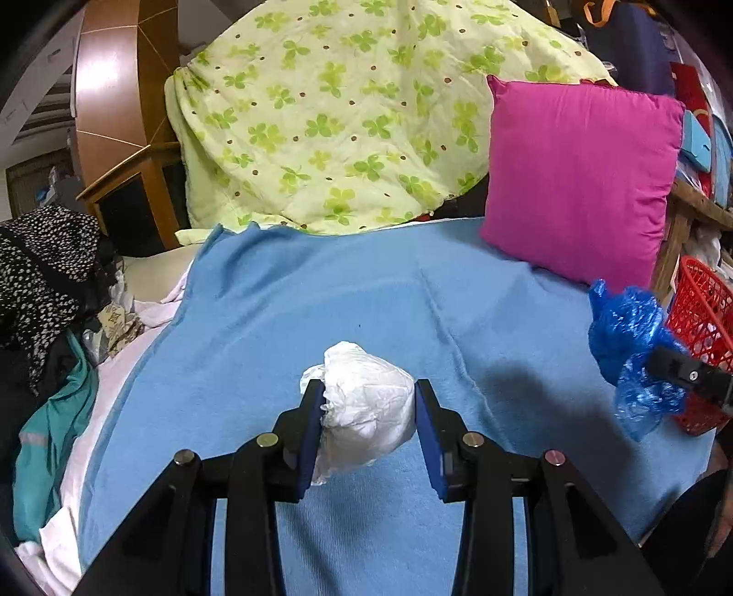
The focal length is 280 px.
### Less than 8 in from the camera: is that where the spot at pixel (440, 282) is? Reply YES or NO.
NO

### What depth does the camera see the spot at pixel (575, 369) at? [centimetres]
26.0 cm

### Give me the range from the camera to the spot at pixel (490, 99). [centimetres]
51.2 cm

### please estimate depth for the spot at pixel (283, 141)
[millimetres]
798 mm

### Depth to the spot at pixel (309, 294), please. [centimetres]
48.2 cm

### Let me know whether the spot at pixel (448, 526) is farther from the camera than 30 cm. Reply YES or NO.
NO

